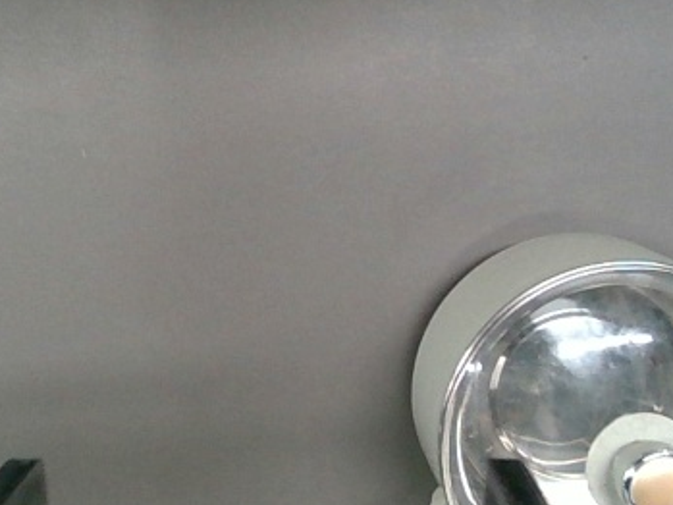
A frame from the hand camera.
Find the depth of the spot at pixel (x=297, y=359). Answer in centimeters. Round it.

Close to 62 cm.

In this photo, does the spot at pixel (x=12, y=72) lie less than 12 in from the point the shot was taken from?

no

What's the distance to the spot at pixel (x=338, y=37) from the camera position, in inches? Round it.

That's 23 in.

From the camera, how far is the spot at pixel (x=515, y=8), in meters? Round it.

0.58 m, roughly.

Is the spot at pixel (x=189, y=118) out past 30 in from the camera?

no

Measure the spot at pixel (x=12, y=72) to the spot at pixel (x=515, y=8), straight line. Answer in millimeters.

About 401 mm.

